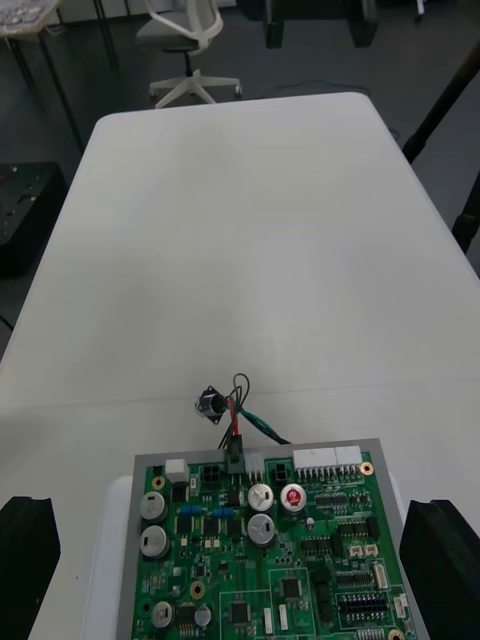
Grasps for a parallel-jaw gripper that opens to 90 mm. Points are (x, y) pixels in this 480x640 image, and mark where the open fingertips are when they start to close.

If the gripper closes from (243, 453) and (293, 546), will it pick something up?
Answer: No

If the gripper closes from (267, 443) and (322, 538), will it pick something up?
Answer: Yes

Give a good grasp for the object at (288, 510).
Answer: [[272, 443], [308, 545]]

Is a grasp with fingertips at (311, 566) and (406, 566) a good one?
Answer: No

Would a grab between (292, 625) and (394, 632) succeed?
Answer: No

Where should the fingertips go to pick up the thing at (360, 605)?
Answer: [[358, 577], [371, 639]]

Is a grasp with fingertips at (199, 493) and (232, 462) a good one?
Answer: No

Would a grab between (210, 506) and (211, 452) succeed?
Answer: Yes

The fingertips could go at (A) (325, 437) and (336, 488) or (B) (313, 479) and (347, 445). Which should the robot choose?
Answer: A

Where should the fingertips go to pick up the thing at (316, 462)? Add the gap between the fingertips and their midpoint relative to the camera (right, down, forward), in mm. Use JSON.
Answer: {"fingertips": [[321, 434], [332, 493]], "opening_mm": 44, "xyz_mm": [68, 104, 288]}

